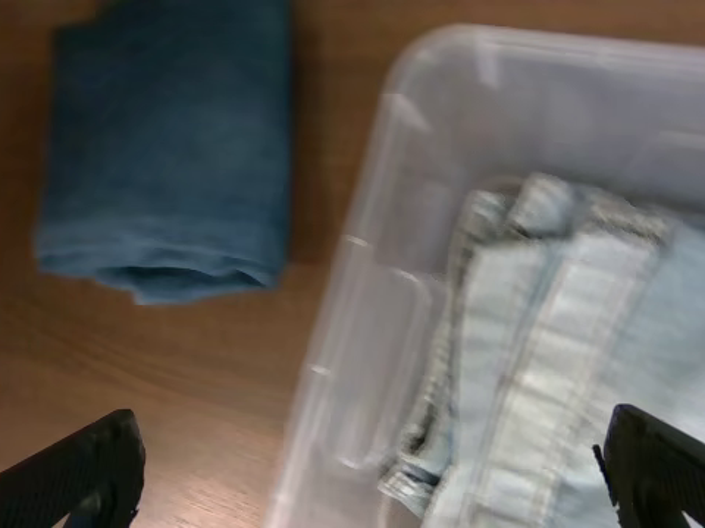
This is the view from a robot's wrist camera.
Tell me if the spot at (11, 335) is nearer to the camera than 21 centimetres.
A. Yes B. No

B

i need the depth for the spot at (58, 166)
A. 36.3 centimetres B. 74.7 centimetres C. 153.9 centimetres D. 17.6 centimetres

A

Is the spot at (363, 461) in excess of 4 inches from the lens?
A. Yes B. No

A

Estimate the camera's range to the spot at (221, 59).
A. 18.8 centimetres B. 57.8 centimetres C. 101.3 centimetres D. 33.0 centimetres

D

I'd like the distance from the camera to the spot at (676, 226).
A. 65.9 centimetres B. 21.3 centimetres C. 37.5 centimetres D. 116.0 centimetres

B

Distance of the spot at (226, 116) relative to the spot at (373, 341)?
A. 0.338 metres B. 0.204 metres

B

